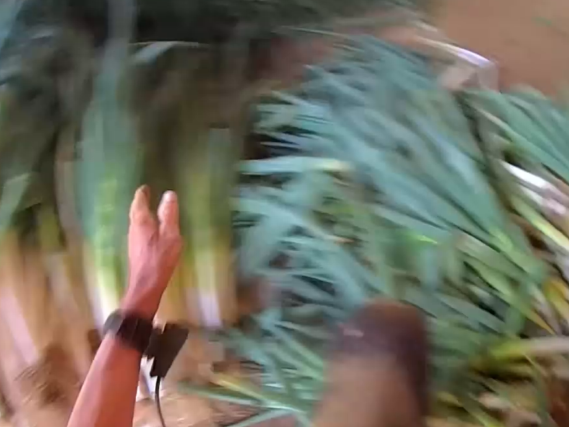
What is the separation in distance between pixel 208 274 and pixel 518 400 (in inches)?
29.38

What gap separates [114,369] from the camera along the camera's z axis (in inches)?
14.56

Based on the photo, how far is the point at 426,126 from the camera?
0.796m

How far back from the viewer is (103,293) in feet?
2.292

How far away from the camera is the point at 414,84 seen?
94.5 centimetres

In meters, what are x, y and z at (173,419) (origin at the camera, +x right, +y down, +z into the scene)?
(-0.255, 0.422, 0.743)

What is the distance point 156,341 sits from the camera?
46.2 cm

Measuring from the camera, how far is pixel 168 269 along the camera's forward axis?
466mm

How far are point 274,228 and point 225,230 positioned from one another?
4.54 inches

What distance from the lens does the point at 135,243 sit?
1.542 ft

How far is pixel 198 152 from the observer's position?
0.893m

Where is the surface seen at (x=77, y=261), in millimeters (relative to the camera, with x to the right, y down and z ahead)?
(-411, 83, 705)

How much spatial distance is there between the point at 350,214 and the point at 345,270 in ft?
0.389

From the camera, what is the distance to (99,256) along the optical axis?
0.700m

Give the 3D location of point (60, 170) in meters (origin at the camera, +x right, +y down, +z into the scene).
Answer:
(-0.465, -0.094, 0.722)
